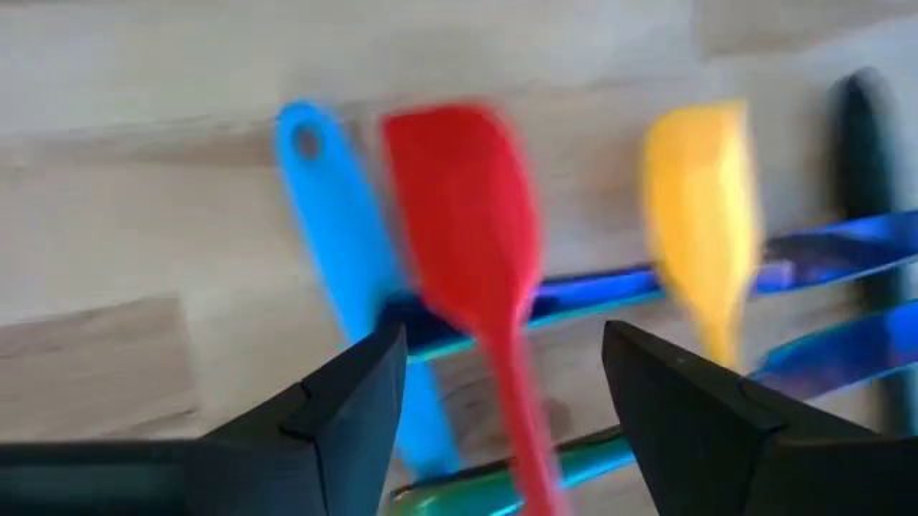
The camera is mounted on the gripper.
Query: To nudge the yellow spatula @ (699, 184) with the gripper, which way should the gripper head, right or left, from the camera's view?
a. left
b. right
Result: b
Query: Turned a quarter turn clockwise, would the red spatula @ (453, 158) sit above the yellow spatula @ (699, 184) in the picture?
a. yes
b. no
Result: a
